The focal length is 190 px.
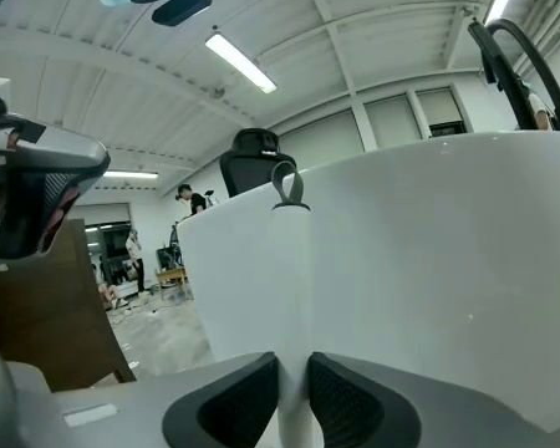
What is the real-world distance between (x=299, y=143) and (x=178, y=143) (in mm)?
2415

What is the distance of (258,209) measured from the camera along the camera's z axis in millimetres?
247

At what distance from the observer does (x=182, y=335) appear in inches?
43.98

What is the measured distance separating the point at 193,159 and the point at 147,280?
330.2 centimetres

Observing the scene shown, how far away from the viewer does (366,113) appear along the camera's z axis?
297.0 centimetres

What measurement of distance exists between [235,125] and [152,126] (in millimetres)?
1518

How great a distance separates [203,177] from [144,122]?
1977 mm

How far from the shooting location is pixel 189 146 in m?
3.814

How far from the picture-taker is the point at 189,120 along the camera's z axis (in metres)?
3.030

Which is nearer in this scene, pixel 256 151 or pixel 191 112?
pixel 256 151

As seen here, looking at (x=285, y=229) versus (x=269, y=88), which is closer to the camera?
(x=285, y=229)

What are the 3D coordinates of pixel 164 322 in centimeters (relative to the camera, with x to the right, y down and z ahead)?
(-109.1, 86.9, 145.2)

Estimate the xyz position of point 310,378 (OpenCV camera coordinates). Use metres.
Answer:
(0.016, 0.084, 0.080)

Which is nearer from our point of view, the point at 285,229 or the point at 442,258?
the point at 285,229

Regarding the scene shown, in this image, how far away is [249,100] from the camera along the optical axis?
2995mm

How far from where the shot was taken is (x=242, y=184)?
3.341 feet

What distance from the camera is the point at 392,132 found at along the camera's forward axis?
2861 millimetres

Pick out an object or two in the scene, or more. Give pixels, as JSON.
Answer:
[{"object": "white bathtub", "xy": [469, 270]}]
